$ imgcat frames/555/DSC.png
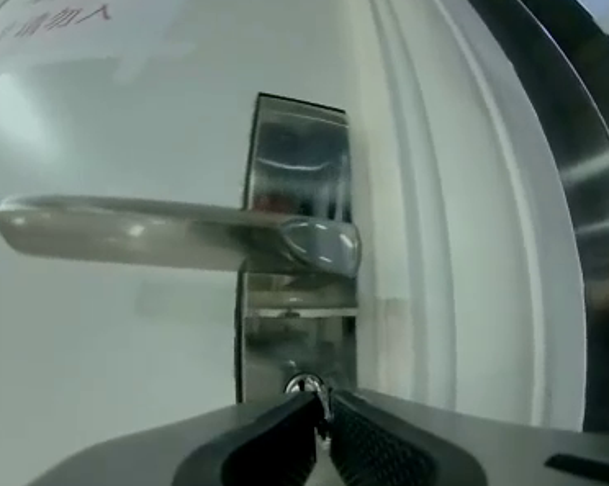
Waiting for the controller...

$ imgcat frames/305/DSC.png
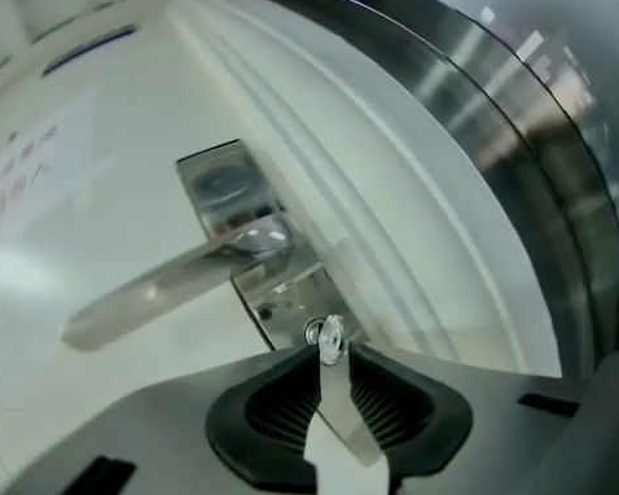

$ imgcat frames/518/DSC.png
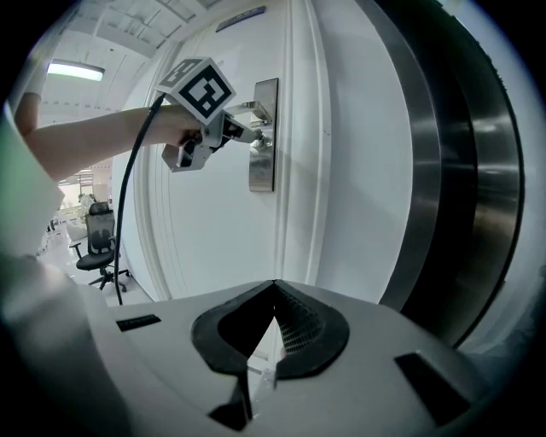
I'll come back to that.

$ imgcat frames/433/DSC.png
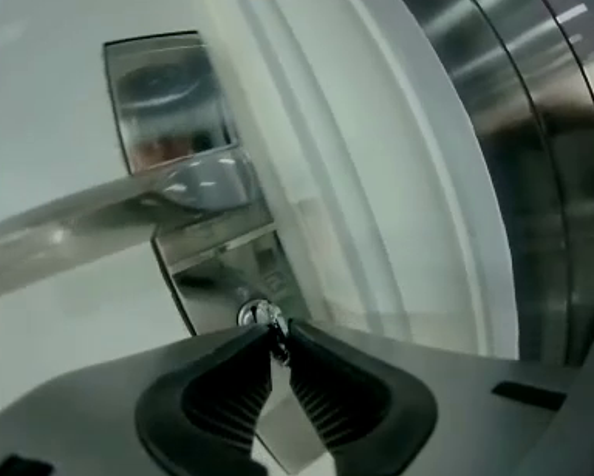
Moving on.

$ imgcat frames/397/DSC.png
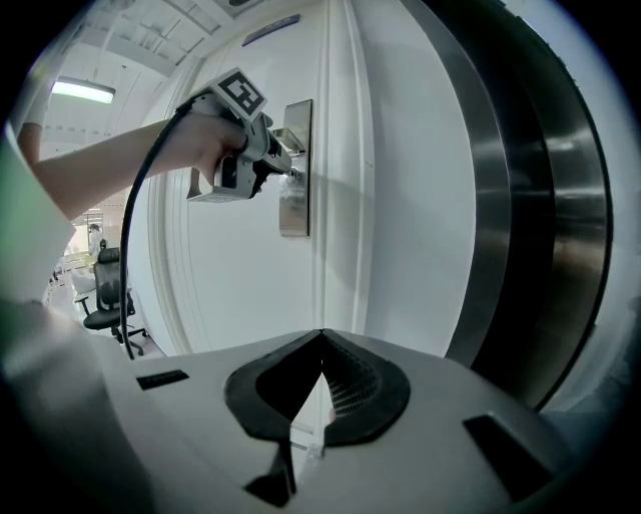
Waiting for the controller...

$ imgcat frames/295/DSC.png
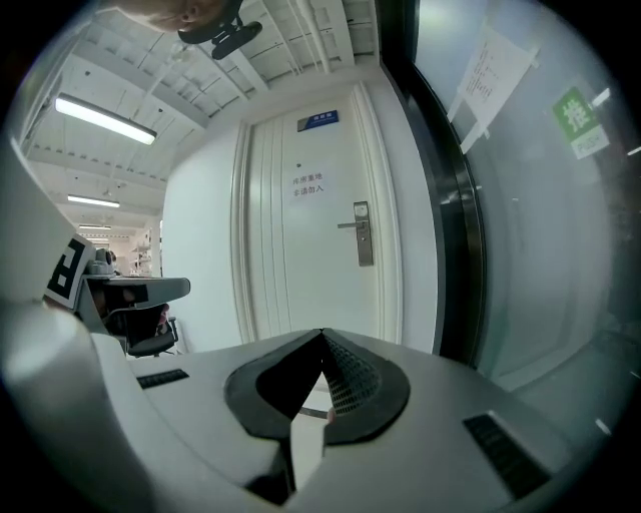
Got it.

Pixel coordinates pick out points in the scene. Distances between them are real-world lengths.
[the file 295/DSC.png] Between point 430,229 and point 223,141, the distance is 1.702 m.
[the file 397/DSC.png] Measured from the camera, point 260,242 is 0.352 m away.
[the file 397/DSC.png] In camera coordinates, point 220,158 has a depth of 0.128 m.
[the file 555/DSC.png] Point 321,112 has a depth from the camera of 0.176 m.
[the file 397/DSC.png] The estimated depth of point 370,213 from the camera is 0.213 m.
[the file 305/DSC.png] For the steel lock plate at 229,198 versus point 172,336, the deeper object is the steel lock plate at 229,198.
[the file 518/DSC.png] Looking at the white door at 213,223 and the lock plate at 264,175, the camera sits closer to the lock plate.
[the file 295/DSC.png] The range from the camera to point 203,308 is 1.078 m.
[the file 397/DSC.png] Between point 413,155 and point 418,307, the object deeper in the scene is point 418,307.
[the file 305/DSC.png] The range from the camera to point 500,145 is 0.198 m.
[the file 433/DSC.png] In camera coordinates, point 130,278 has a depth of 0.102 m.
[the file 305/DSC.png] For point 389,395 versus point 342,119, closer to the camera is point 389,395.
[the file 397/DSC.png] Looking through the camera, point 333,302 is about 0.265 m away.
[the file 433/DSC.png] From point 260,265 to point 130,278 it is 0.068 m.
